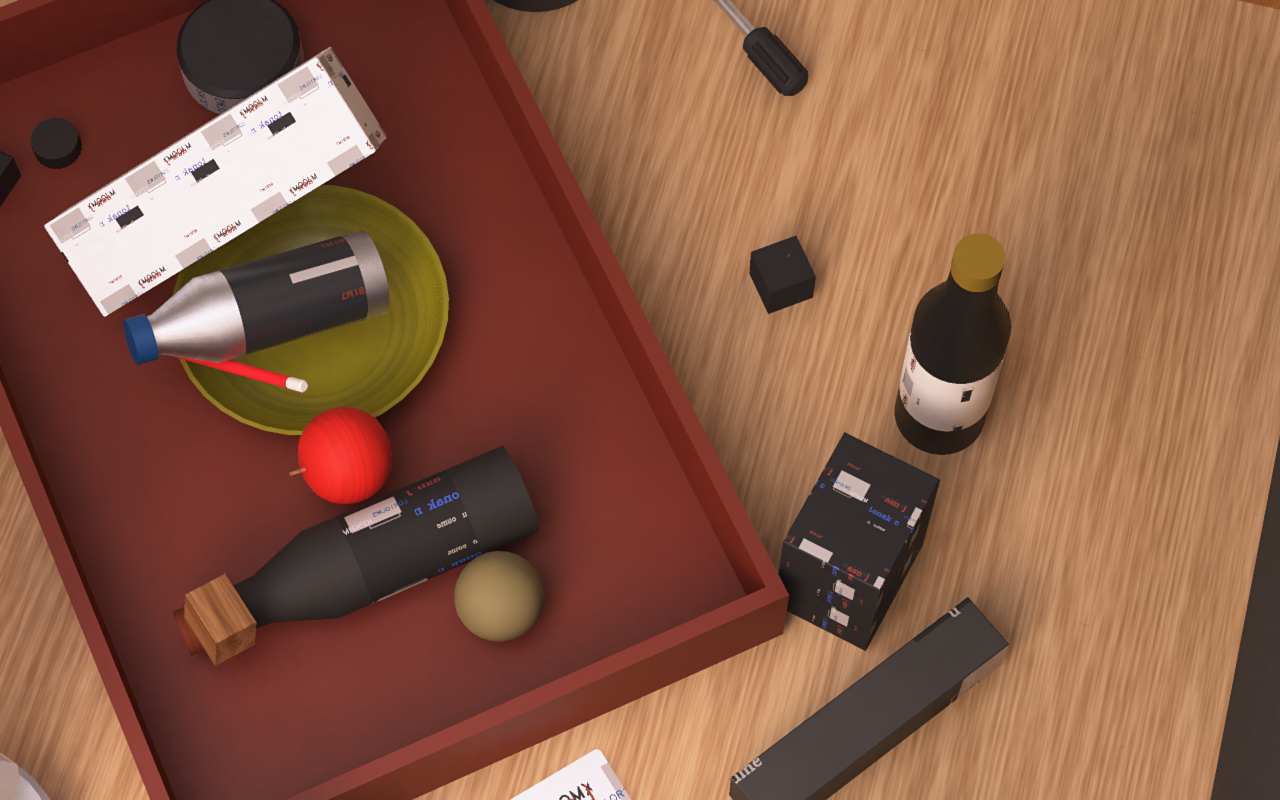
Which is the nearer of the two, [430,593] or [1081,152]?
[430,593]

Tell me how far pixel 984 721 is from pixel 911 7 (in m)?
0.523

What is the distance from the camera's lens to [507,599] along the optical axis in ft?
5.474

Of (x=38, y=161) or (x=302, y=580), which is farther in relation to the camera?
(x=38, y=161)

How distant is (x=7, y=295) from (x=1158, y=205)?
782 mm

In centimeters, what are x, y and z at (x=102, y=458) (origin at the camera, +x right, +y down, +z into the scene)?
(-35.2, 3.8, 176.4)

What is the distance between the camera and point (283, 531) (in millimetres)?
1744

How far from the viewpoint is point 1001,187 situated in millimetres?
1846

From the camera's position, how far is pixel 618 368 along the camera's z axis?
1789 millimetres

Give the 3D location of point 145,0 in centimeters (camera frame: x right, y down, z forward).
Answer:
(-34.2, -27.6, 186.5)

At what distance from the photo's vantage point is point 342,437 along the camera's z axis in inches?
66.19

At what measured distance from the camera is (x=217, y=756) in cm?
168.4

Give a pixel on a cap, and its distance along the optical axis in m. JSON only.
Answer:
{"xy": [56, 143], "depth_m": 1.842}

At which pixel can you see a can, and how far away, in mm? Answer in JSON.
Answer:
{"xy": [236, 50], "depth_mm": 1846}

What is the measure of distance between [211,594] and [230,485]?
0.132 meters

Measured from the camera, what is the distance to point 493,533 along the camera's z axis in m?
1.695

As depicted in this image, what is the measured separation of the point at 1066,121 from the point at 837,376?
25.3cm

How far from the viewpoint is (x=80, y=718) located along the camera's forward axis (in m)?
1.697
